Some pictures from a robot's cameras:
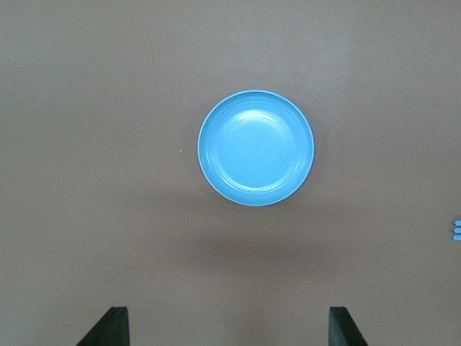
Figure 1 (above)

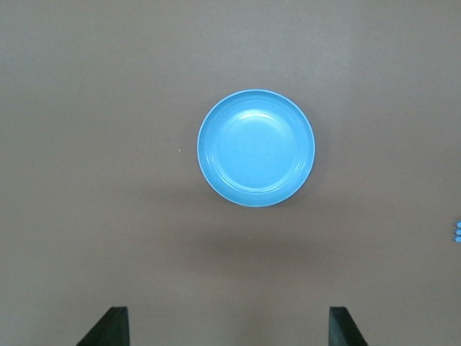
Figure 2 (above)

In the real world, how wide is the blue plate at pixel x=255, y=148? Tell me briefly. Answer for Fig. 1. 19.8 centimetres
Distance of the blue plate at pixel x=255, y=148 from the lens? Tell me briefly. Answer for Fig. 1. Around 59.5 centimetres.
